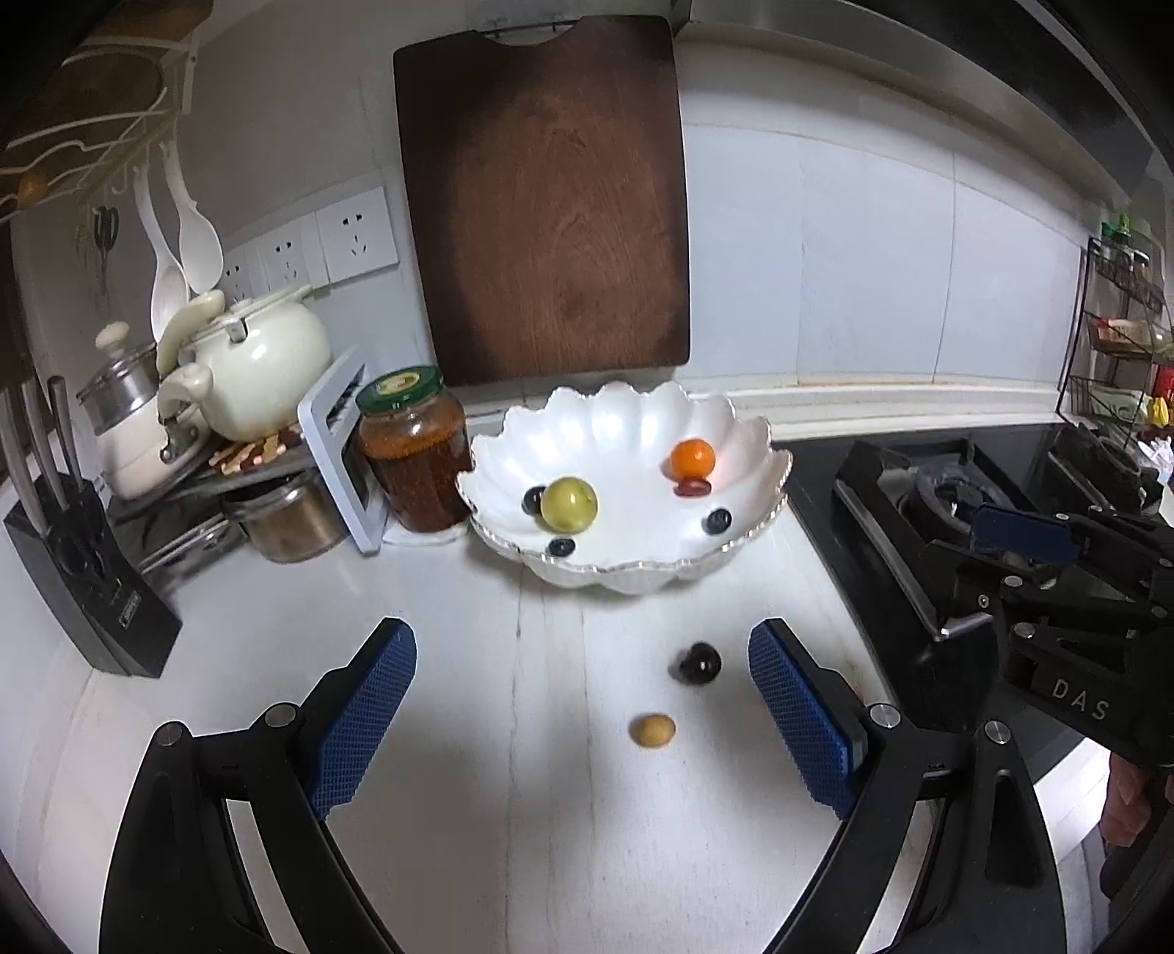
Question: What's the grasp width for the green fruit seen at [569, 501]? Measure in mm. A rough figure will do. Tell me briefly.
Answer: About 47 millimetres.

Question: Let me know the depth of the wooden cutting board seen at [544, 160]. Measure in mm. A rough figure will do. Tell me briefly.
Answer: It's roughly 329 millimetres from the lens.

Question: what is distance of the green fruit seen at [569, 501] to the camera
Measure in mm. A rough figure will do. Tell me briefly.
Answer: That's 369 millimetres.

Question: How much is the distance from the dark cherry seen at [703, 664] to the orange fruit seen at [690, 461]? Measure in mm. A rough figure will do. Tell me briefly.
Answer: ~207 millimetres

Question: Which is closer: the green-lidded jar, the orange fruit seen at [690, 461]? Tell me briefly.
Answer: It looks like the green-lidded jar is nearer.

